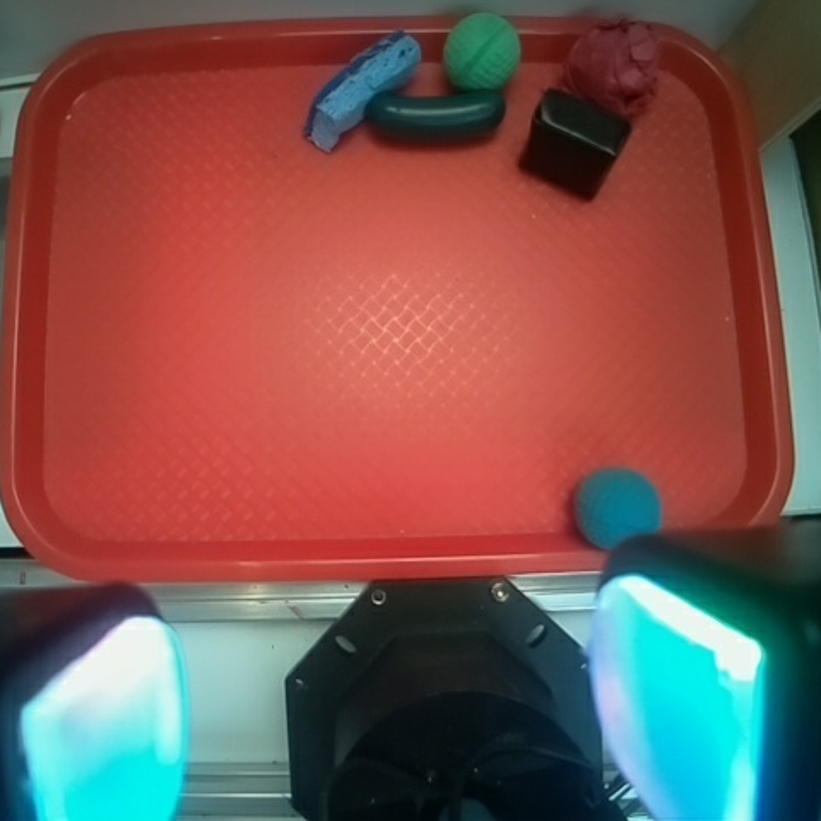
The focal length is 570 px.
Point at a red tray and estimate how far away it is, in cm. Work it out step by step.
Location: (390, 532)
Edges: (5, 308), (774, 288)
Span in the image = √((774 - 5)² + (308 - 288)²) = 769 px
Actual span ≈ 40.8 cm
Depth = focal length × actual span / span in the image = 570 × 40.8 / 769 = 30.2 cm
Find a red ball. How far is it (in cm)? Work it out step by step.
Location: (614, 64)
Edges: (575, 44), (658, 80)
Span in the image = √((658 - 575)² + (80 - 44)²) = 90 px
Actual span ≈ 4.7 cm
Depth = focal length × actual span / span in the image = 570 × 4.7 / 90 = 29.8 cm
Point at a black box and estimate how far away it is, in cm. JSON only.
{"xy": [575, 144], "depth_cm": 26.8}
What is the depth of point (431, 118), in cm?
28.9
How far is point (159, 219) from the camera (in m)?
0.30
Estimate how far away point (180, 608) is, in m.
0.29
